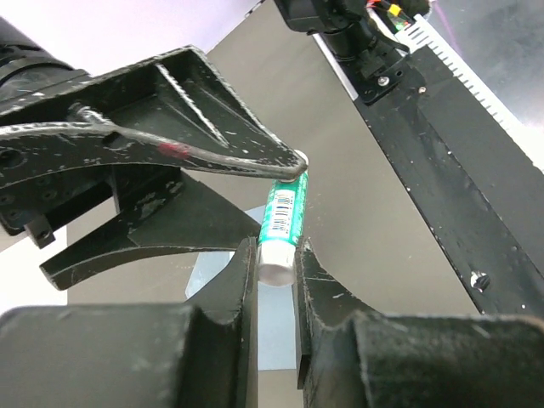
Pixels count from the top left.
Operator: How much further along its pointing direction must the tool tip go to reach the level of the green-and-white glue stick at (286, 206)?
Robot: 16 mm
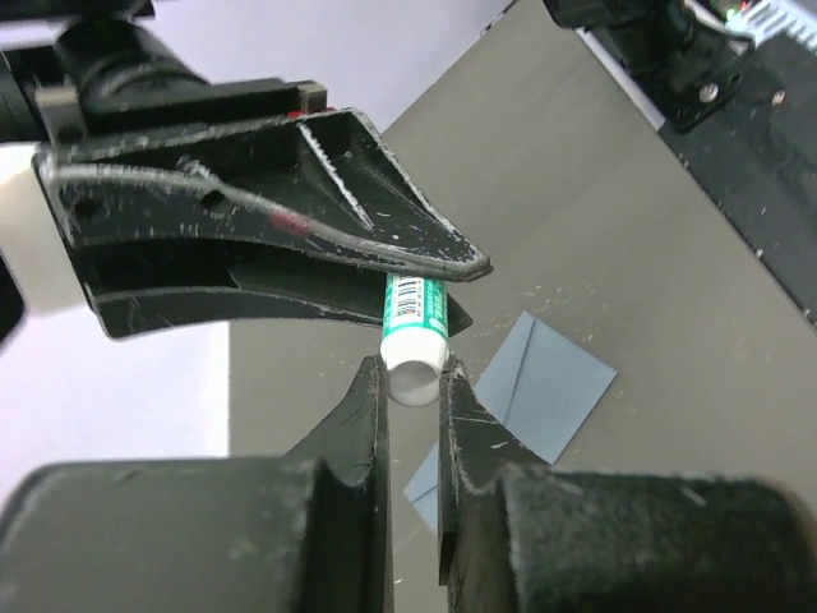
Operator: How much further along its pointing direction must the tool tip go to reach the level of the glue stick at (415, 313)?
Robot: 6 mm
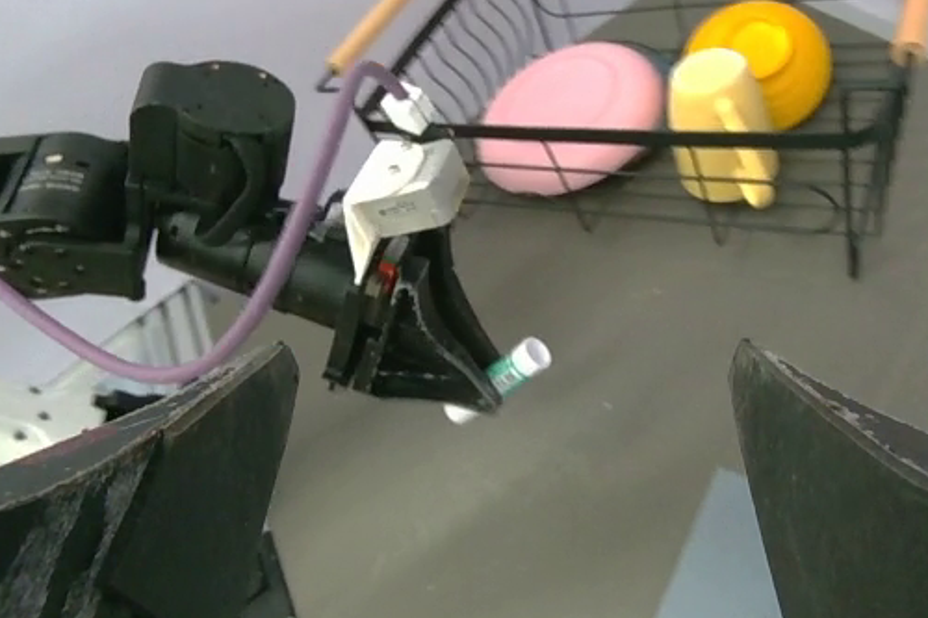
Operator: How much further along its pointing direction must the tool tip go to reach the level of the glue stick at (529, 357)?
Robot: 146 mm
